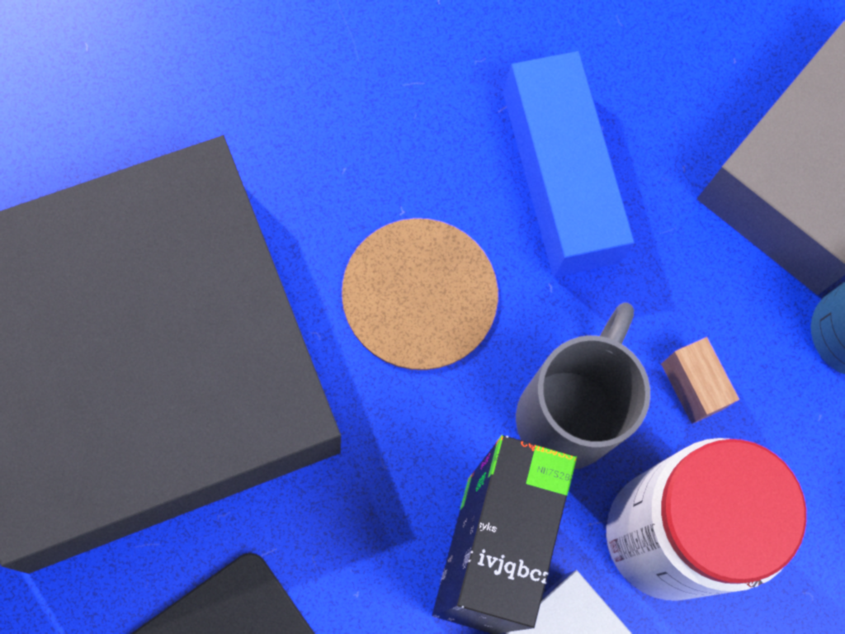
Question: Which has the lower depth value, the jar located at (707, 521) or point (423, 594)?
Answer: The jar located at (707, 521)

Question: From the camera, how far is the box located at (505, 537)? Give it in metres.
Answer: About 0.643m

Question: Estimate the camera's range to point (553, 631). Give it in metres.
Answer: About 0.763m

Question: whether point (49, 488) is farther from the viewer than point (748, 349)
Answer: No

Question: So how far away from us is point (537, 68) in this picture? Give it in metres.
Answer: About 0.845m

